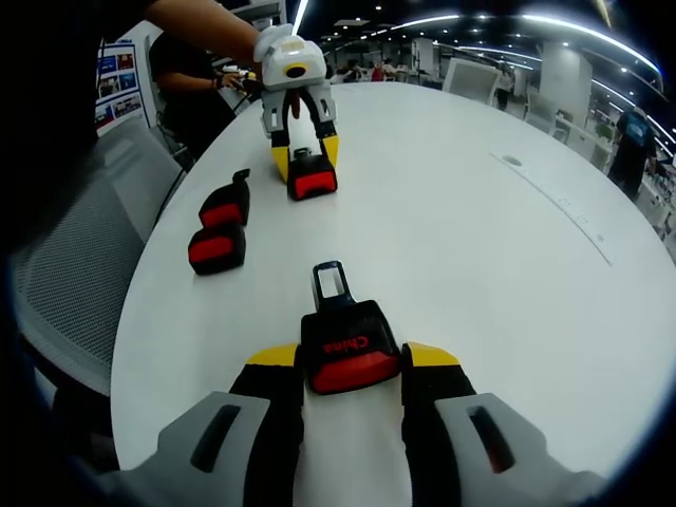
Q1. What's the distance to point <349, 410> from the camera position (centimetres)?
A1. 10.6cm

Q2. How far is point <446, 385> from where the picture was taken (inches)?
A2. 2.6in

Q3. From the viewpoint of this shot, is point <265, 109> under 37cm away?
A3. Yep

